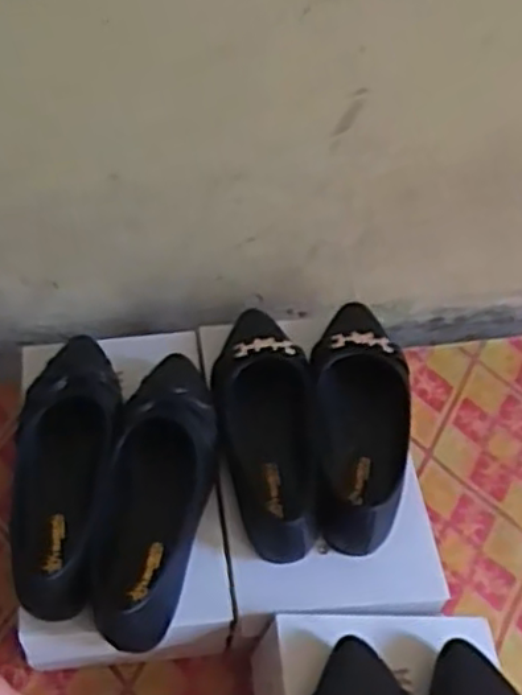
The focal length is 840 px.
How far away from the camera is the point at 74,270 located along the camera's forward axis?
788 millimetres

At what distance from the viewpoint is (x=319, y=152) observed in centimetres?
73.3

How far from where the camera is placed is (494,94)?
72.4 centimetres

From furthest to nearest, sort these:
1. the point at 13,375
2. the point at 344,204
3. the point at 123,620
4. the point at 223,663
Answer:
the point at 13,375 > the point at 344,204 > the point at 223,663 > the point at 123,620

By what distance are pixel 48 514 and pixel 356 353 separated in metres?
0.292

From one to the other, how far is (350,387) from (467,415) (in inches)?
7.90

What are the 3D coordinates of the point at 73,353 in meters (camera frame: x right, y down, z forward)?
(-0.163, 0.005, 0.712)

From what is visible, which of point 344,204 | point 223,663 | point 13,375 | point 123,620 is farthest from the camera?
point 13,375

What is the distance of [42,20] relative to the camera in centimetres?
58.3

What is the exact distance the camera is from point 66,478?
659 mm

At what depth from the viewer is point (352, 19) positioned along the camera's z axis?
0.644 meters

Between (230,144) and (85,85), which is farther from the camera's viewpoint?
(230,144)

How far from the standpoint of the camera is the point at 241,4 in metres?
0.608

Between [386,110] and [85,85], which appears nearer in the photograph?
[85,85]

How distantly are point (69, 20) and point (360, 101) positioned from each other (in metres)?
0.244

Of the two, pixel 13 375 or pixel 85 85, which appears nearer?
pixel 85 85

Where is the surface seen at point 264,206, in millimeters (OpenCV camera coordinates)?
(1, -126, 768)

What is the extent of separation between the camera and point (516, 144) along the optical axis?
76.6 centimetres

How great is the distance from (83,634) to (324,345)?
12.17 inches

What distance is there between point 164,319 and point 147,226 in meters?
0.117

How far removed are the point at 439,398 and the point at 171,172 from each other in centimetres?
36.5

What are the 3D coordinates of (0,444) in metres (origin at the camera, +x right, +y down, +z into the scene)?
(-0.256, 0.095, 0.795)

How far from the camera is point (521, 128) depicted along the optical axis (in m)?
0.755
